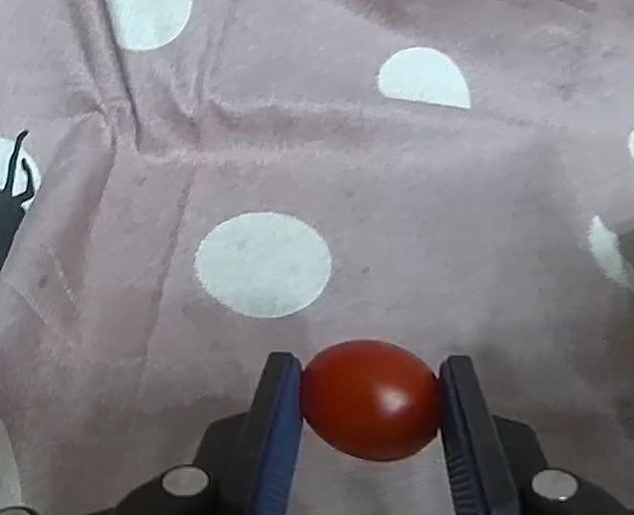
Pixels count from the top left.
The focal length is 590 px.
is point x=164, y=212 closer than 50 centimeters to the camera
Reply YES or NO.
YES

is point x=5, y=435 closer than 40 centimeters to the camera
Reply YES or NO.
YES

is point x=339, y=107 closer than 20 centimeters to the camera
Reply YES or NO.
NO

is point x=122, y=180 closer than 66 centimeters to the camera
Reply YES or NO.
YES

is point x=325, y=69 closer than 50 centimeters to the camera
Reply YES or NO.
YES

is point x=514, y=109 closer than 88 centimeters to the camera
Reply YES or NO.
YES

